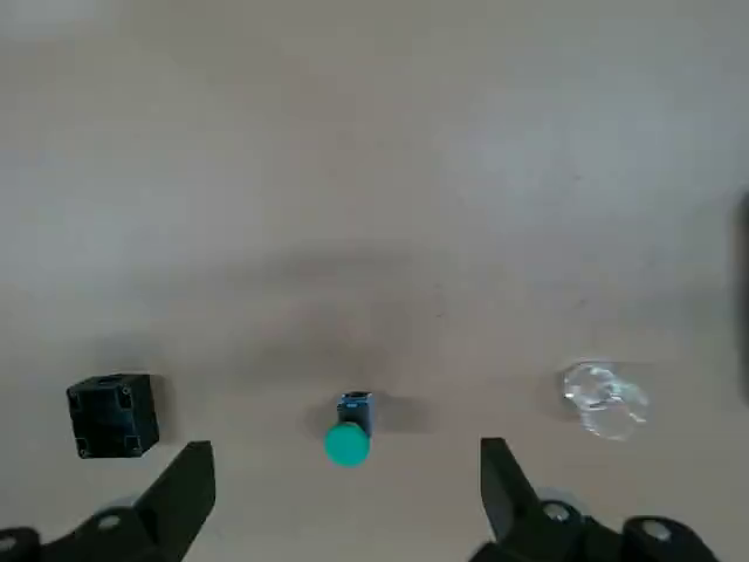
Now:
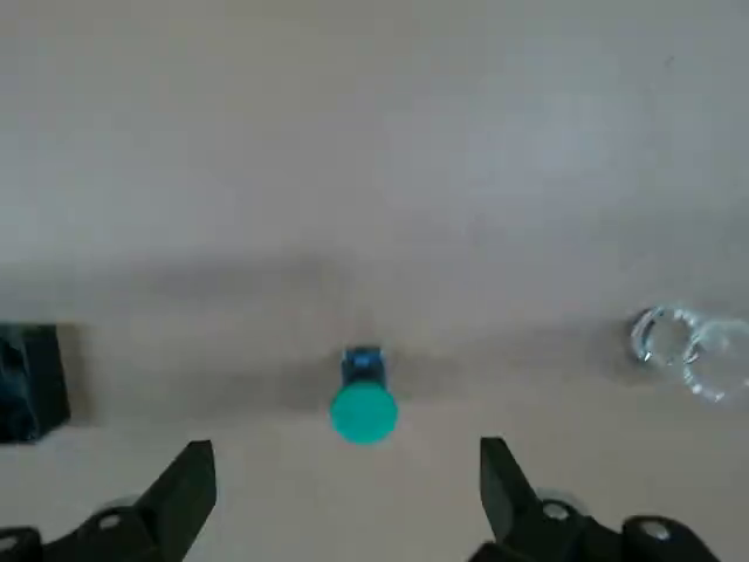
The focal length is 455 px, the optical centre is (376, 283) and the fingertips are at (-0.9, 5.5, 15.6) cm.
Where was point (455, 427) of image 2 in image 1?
[426, 458]
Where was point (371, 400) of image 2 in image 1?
[351, 438]
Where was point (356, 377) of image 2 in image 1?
[346, 418]
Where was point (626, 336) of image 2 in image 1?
[560, 384]
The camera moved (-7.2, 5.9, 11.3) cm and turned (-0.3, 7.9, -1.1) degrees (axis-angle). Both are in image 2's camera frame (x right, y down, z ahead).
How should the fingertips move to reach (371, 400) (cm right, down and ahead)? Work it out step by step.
In image 1: (351, 438)
Lens distortion: small
Without the rotation = (351, 438) rotated by (0.3, -7.9, 1.1) degrees = (284, 437)
Parallax in x = 284 - 371 = -87 px
Pixels from centre = 284 - 376 = -92 px
Depth = (focal length × move right - pixels from centre × move ahead) / parallax = (455 × (-7.2) - (-92) × 11.3) / (-87) = (-3276 - (-1039.6)) / (-87) = -2236.4 / (-87) = 25.7 cm
Right of the camera = (x - centre x) × depth / focal length = (371 - 376) × 25.7 / 455 = -0.3 cm
Down from the camera = (y - centre y) × depth / focal length = (400 - 283) × 25.7 / 455 = 6.6 cm
Offset = (right, down, depth) - fingertips = (-0.3, 6.6, 25.7) - (-0.9, 5.5, 15.6) = (0.6, 1.1, 10.1) cm
If I closed now, would that point be between the fingertips? no
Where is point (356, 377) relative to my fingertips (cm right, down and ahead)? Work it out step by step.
In image 1: (346, 418)
Lens distortion: small
Without the rotation = (346, 418) rotated by (0.3, -7.9, 1.1) degrees = (279, 417)
Parallax in x = 279 - 356 = -77 px
Pixels from centre = 279 - 376 = -97 px
Depth = (focal length × move right - pixels from centre × move ahead) / parallax = (455 × (-7.2) - (-97) × 11.3) / (-77) = (-3276 - (-1096.1)) / (-77) = -2179.9 / (-77) = 28.3 cm
Right of the camera = (x - centre x) × depth / focal length = (356 - 376) × 28.3 / 455 = -1.2 cm
Down from the camera = (y - centre y) × depth / focal length = (377 - 283) × 28.3 / 455 = 5.8 cm
Offset = (right, down, depth) - fingertips = (-1.2, 5.8, 28.3) - (-0.9, 5.5, 15.6) = (-0.3, 0.3, 12.7) cm
If I closed now, would that point be between the fingertips? no
